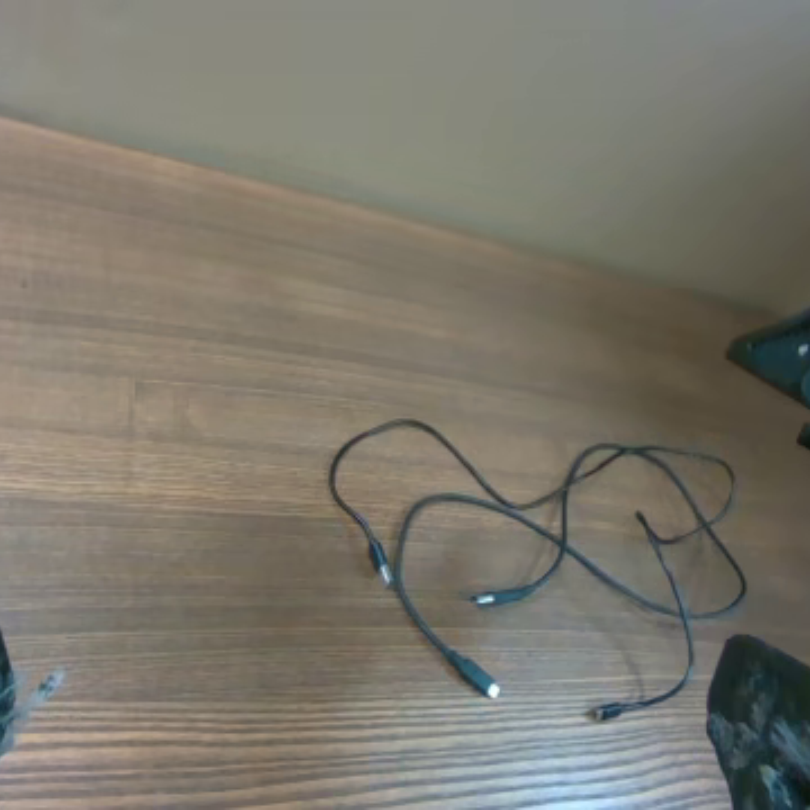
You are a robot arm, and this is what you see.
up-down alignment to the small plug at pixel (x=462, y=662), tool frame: 11 inches down.
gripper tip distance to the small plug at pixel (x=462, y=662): 16 inches.
